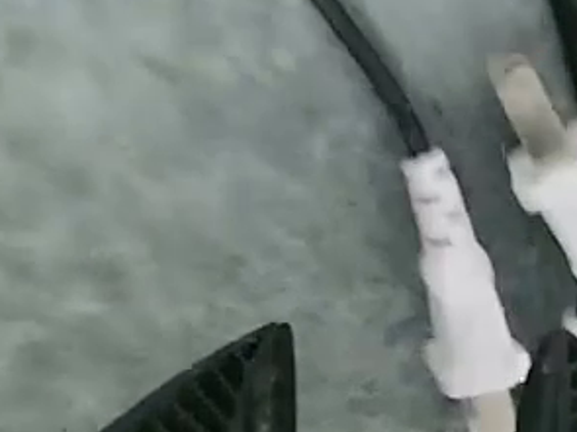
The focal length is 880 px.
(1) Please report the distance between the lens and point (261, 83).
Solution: 5.7 inches.
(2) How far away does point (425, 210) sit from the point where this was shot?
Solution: 5.9 inches.
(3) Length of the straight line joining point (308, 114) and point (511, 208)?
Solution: 1.6 inches.
